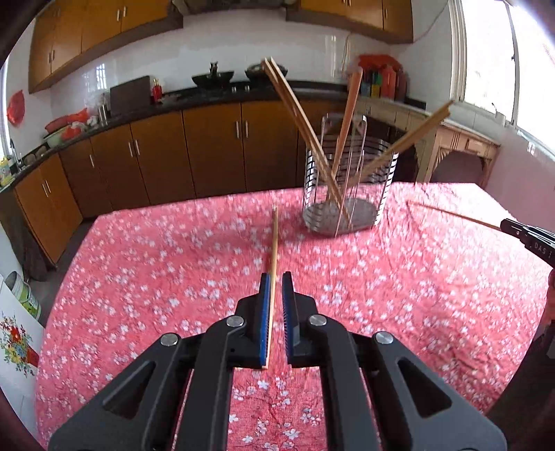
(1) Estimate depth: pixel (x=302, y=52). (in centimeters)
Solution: Pixel (x=302, y=52) sits about 142.5 centimeters away.
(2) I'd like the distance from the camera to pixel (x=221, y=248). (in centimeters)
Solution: It's about 30.1 centimeters away.
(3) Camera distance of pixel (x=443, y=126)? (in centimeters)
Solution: Close to 62.1 centimeters.
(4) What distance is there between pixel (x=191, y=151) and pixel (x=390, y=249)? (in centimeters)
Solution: About 133.8 centimeters, straight-line.
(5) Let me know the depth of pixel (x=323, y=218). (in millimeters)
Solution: The depth is 343 millimeters.
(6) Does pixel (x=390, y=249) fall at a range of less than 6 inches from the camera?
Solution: no
